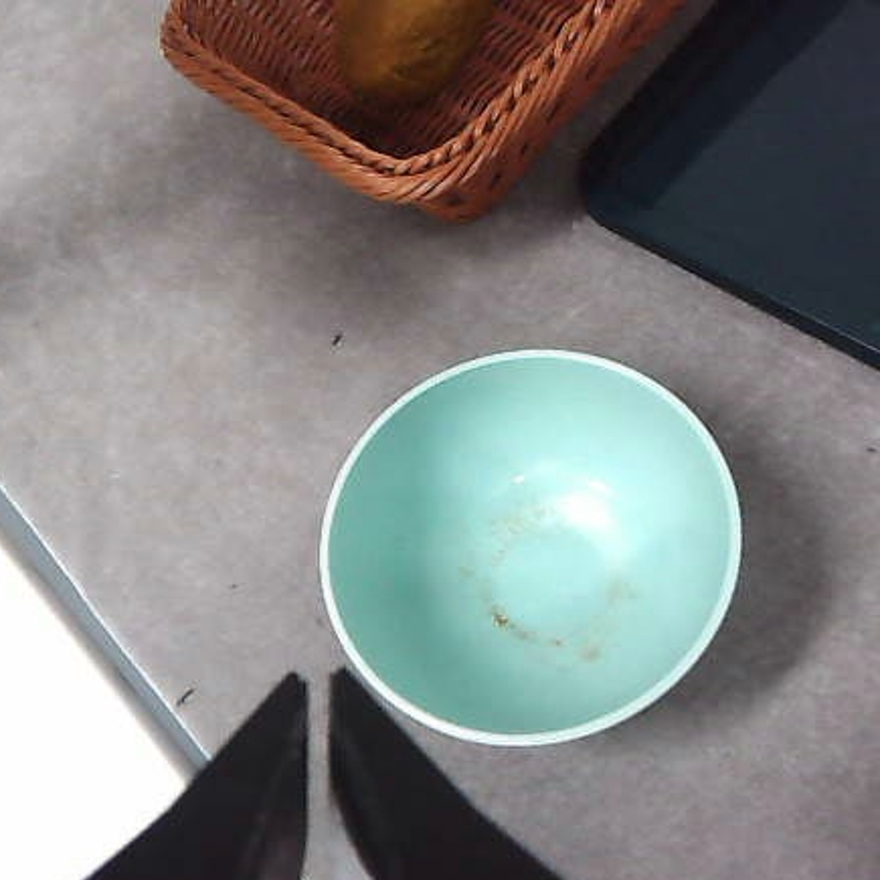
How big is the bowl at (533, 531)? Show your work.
True size ≈ 11.3 cm
Opposite edges: (320, 547), (739, 547)
Size in the image = 739 - 320 = 419 px
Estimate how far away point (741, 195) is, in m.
0.334
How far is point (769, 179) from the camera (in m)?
0.332
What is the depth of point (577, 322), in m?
0.344
